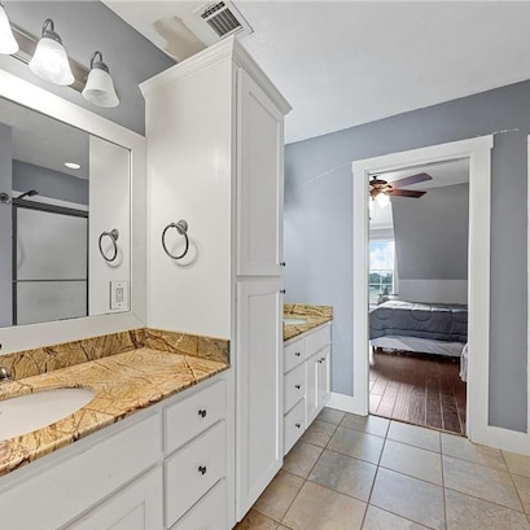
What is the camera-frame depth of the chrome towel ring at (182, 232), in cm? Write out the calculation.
Opposite edges: (178, 220), (177, 260)
Physical size parallel to the image plane ≈ 18.8 cm
Size in the image = √((178 − 177)² + (260 − 220)²) = 40 px
Focal length ≈ 300 px
Depth = focal length × physical size / size in the image = 300 × 18.8 / 40 = 141.0 cm
